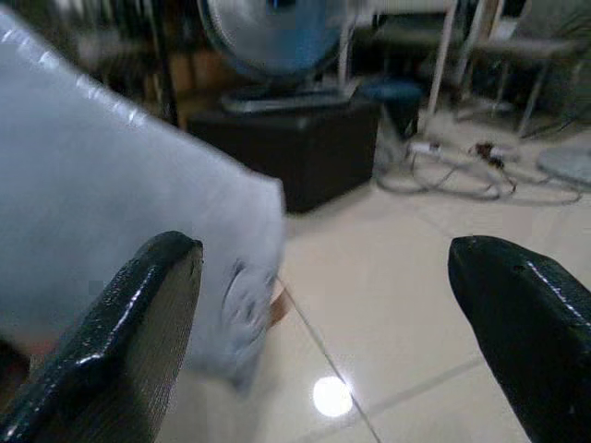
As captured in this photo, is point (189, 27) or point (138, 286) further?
point (189, 27)

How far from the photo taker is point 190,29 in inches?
45.22

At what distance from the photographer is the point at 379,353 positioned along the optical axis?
2.413ft

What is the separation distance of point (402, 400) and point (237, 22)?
0.958m

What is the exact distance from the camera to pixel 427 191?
48.53 inches

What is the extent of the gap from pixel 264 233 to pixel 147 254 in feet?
0.899

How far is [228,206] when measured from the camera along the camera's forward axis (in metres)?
0.331

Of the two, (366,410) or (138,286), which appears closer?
(138,286)

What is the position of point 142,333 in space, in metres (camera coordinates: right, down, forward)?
(-0.027, 0.020, 0.065)

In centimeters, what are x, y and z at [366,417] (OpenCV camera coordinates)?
(12.1, 33.9, 63.3)

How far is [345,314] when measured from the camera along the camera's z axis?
814 mm

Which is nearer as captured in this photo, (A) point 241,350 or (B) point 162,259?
(B) point 162,259

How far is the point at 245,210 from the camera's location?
34.6 cm

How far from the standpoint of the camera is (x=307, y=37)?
39.80 inches

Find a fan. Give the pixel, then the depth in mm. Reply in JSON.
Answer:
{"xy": [278, 37], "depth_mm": 999}

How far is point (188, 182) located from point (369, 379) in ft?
1.833

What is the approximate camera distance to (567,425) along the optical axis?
0.066 metres

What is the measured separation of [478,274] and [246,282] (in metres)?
0.252
